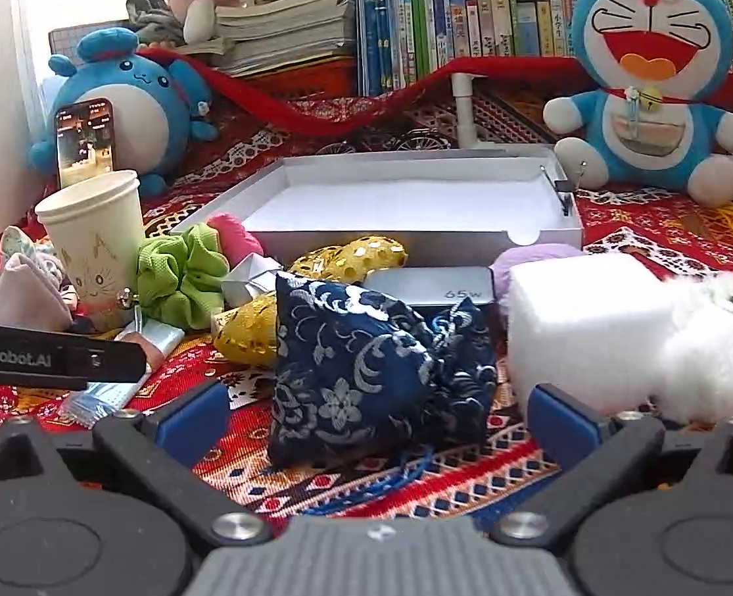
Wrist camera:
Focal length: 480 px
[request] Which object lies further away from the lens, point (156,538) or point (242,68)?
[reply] That would be point (242,68).
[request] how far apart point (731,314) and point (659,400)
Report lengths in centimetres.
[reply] Around 4.9 centimeters.
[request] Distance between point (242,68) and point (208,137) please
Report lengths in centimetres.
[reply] Estimated: 11.2 centimeters.
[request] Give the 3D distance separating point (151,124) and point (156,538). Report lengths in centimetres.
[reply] Somewhere around 62.8 centimeters.
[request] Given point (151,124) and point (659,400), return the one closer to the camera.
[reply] Looks like point (659,400).
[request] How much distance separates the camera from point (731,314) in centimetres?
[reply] Close to 16.7 centimeters.
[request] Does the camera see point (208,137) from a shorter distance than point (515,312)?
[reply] No.
